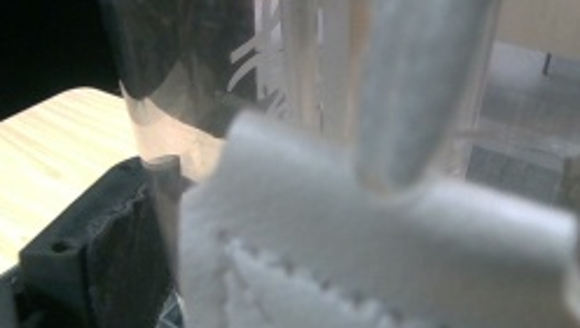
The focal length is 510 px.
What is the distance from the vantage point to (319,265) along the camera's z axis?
5.8 centimetres

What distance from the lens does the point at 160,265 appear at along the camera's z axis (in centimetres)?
8.9

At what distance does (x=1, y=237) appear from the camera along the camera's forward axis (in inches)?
14.40

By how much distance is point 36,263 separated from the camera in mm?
67

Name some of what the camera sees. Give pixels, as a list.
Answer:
- white fabric strap (377,308)

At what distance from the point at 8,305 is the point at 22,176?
0.402 meters

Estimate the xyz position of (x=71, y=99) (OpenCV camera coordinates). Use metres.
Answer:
(-0.221, -0.066, 0.528)

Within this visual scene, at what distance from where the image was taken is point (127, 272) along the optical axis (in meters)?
0.078

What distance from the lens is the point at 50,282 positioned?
0.221 feet

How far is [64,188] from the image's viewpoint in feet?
1.335

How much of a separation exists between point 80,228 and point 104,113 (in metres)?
0.456

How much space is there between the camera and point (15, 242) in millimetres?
360

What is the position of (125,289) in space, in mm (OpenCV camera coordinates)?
(-24, 18, 77)
